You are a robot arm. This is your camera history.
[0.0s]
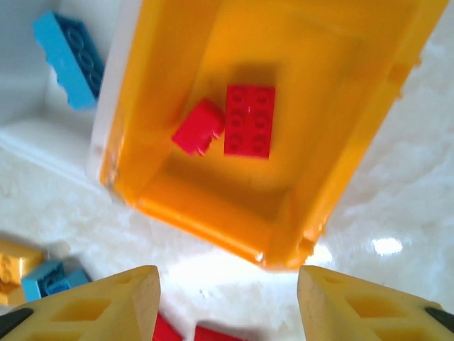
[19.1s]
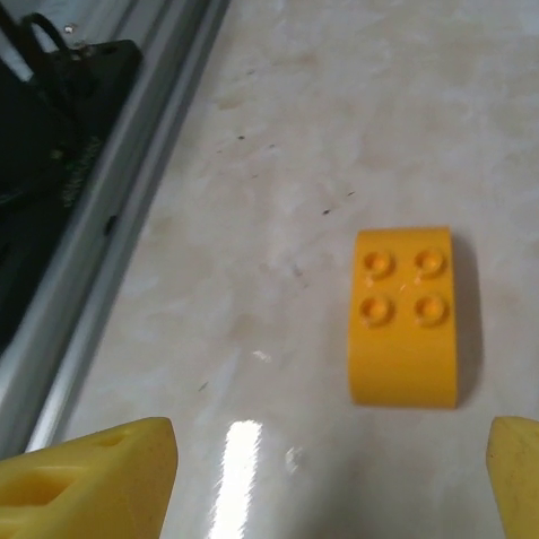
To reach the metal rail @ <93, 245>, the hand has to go left.
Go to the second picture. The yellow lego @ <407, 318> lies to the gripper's right.
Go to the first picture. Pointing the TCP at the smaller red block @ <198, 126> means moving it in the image up.
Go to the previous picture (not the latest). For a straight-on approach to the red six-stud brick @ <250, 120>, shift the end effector 0.015 meters right and 0.023 meters up.
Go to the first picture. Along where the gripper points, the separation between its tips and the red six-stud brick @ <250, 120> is 0.113 meters.
